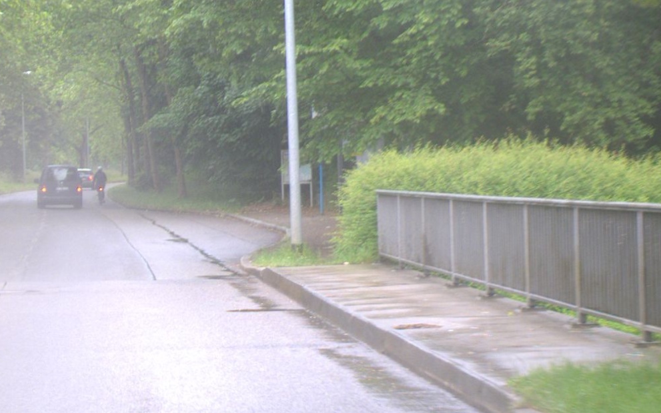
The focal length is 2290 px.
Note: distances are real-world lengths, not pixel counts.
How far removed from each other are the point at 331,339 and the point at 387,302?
2229 mm

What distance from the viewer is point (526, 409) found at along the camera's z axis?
13.2 metres

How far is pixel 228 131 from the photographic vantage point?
7968cm

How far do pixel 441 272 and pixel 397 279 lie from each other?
94cm

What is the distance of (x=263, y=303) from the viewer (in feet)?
86.1

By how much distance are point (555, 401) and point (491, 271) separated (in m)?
10.8

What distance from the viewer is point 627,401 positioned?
39.1 ft

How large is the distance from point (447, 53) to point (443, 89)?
567 mm

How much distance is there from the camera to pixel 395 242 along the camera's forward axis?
31717 millimetres

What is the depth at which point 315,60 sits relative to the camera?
34.5 metres

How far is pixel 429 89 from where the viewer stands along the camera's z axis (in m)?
36.7

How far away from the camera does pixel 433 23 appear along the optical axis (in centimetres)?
3580

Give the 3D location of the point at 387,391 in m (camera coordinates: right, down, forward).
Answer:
(0.39, 1.24, 15.43)

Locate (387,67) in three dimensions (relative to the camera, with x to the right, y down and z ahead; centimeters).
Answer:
(95, -231, 3827)

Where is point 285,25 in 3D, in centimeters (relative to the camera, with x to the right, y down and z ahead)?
(-76, -305, 3871)

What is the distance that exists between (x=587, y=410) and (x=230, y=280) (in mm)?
18863

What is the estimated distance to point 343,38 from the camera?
38.5 m

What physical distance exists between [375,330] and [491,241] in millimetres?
3176
